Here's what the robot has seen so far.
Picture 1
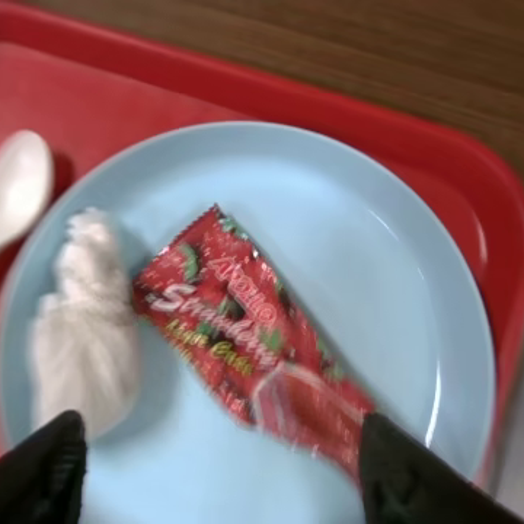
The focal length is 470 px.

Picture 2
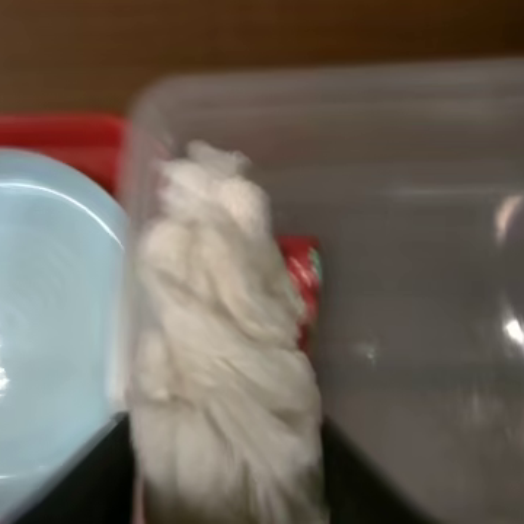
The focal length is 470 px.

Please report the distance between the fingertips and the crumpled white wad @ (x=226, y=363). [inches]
About 0.8 inches
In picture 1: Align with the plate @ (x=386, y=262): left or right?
Right
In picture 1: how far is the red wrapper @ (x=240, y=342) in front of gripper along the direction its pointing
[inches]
About 3.2 inches
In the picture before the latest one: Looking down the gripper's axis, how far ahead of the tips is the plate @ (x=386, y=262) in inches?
About 3.9 inches
